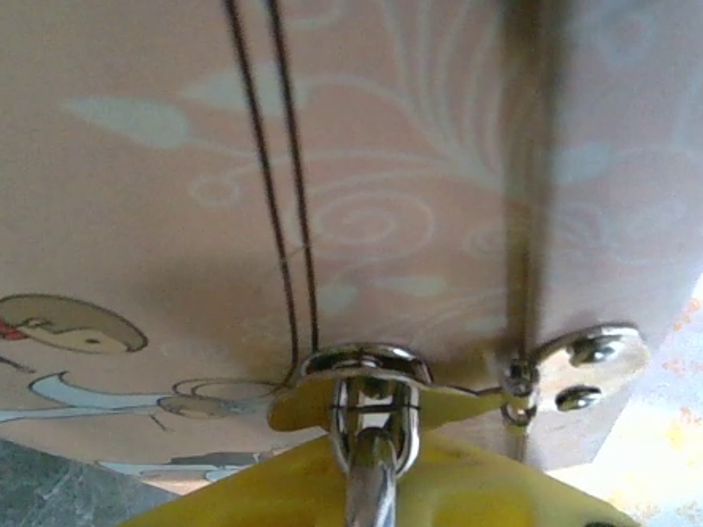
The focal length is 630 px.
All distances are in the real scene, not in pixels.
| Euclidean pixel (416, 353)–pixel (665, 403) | 677 millimeters |
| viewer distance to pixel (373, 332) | 64 millimeters |
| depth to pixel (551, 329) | 63 millimeters |
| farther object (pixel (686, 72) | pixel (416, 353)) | pixel (416, 353) |
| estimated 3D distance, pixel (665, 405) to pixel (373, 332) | 682 millimeters |
